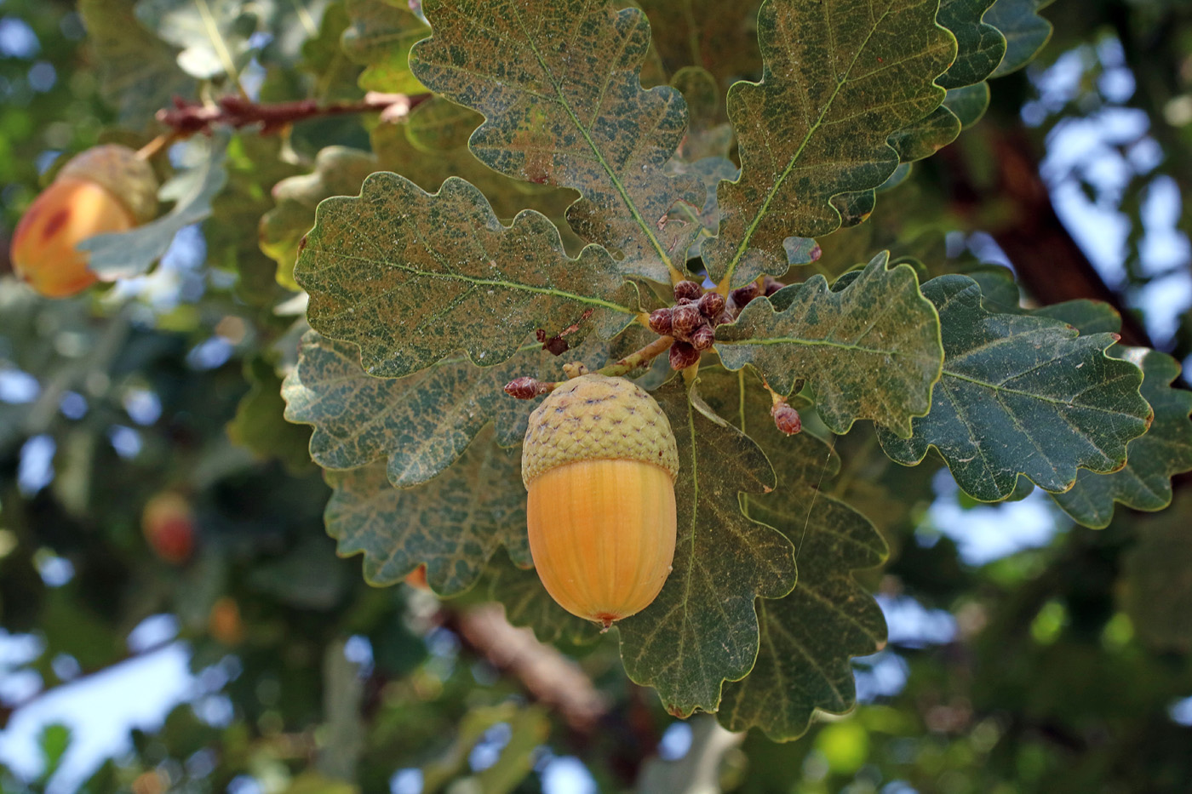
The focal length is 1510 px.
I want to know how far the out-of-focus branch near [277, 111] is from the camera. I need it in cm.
About 25.5 centimeters.
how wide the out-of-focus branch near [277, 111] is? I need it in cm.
About 0.4 centimeters.
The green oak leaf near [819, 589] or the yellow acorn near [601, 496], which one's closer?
The yellow acorn.
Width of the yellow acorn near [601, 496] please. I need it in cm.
About 1.6 centimeters.
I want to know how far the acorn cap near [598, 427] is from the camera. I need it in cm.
About 16.3 centimeters.
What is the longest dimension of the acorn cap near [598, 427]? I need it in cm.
About 1.6 centimeters.
